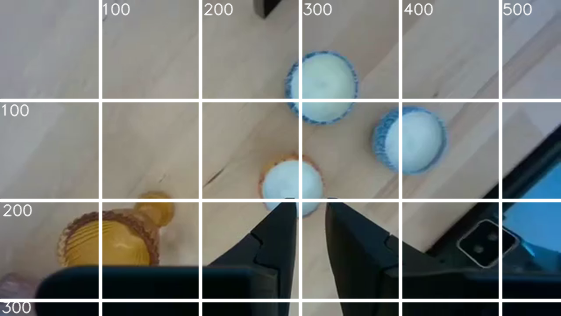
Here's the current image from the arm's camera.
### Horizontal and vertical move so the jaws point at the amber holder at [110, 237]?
Left: 5.1 inches and down: 2.4 inches.

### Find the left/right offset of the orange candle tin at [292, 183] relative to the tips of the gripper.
Left: 0.1 inches.

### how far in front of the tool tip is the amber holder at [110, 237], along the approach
Approximately 2.7 inches.

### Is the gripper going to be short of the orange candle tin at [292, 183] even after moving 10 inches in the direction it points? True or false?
False.

